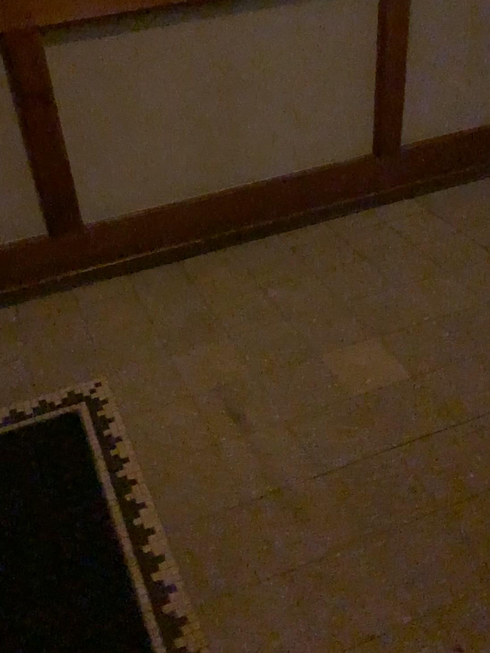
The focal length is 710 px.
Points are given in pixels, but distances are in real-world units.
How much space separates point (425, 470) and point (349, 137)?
1.40 metres

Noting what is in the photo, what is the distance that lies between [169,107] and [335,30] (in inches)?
25.1

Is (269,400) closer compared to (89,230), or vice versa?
(269,400)

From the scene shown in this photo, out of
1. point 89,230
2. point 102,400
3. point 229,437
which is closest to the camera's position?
point 229,437

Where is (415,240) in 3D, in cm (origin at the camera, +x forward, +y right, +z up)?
(260, 63, 32)

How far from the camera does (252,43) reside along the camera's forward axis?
7.56ft

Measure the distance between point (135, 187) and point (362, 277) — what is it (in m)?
0.84

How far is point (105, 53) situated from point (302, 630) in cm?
169

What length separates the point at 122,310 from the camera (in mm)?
2354

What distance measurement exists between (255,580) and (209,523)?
18 centimetres

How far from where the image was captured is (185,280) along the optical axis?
97.6 inches

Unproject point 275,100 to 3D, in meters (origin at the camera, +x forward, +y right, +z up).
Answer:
(2.46, 0.11, 0.80)

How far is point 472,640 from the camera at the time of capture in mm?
1418

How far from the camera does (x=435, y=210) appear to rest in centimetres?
277

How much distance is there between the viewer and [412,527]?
64.1 inches

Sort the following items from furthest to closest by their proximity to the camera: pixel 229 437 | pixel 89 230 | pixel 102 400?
pixel 89 230 > pixel 102 400 > pixel 229 437

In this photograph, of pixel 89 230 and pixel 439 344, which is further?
pixel 89 230

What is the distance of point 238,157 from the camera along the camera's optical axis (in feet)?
8.29

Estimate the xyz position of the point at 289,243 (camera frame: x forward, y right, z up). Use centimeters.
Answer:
(264, 17, 31)

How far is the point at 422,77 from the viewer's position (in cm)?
263

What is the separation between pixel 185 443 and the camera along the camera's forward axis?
187cm

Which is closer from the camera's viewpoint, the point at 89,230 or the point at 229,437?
the point at 229,437

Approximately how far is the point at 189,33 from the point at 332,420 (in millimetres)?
1285
